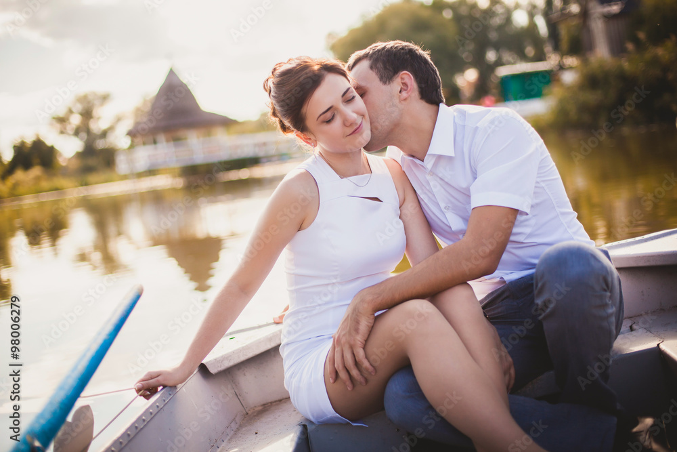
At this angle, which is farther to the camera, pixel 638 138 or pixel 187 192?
pixel 187 192

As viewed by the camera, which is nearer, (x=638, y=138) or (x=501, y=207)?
(x=501, y=207)

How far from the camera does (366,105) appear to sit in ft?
6.46

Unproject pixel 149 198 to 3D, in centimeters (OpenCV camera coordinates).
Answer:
(-548, -79, 1578)

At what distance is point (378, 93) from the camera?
195 cm

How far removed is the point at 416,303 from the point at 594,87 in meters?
13.4

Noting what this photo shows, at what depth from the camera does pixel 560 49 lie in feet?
86.1

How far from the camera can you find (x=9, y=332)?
4191mm

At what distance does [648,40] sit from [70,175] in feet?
121

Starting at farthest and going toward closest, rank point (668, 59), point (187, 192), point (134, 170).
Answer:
point (134, 170)
point (187, 192)
point (668, 59)

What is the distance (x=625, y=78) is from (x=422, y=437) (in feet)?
41.2

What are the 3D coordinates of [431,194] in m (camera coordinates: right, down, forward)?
(0.32, -0.11, 1.89)

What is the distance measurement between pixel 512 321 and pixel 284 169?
19347 millimetres

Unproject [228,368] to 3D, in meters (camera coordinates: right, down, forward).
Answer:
(-0.40, 0.52, 1.97)

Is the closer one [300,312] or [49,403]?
[49,403]

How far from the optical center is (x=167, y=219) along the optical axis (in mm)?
9914

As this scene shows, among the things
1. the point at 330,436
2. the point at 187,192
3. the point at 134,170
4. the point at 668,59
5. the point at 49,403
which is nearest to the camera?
the point at 49,403

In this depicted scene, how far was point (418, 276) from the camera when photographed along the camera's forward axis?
5.00ft

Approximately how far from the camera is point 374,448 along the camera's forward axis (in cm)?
154

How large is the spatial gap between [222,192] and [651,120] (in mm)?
10216

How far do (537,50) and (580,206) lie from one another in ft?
130

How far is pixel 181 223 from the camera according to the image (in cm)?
917

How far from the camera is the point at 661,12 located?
11.9 metres
